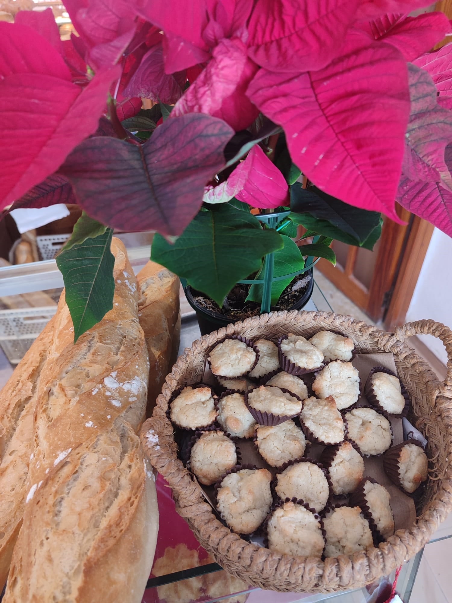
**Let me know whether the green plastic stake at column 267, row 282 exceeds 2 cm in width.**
No.

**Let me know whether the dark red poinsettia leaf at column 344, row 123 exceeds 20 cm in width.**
No.

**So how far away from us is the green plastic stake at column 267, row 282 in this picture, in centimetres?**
Approx. 53.5 cm.

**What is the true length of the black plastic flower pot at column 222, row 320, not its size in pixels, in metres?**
Approx. 0.133 m.

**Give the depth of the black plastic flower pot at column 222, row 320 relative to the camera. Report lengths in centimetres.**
Approx. 60.0 cm.

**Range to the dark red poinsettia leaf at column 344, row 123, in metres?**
Approx. 0.331 m.

